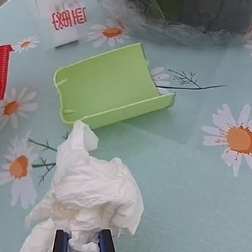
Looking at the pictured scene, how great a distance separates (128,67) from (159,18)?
0.062 m

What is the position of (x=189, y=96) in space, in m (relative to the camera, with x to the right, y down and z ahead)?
(0.057, -0.027, 0.240)

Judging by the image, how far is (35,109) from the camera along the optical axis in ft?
0.844

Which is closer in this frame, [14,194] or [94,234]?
[94,234]

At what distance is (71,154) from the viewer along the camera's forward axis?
0.129 metres

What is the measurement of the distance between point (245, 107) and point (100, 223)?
0.577ft

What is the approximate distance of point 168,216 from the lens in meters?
0.178

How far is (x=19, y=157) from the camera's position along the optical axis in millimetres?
225

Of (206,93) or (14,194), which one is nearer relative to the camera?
(14,194)

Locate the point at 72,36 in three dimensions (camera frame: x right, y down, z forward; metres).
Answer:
(-0.056, -0.101, 0.291)

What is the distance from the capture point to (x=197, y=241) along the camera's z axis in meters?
0.165

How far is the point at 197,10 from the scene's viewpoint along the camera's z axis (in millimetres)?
227

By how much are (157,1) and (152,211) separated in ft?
0.583

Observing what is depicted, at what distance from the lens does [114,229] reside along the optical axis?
0.111m

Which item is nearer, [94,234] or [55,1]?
[94,234]

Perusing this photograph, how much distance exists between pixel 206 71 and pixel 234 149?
0.088m

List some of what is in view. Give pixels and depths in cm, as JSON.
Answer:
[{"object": "crumpled white tissue", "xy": [92, 187], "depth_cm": 11.1}, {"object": "light blue daisy cloth", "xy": [233, 231], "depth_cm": 16.6}]

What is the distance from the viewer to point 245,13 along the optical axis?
0.227m
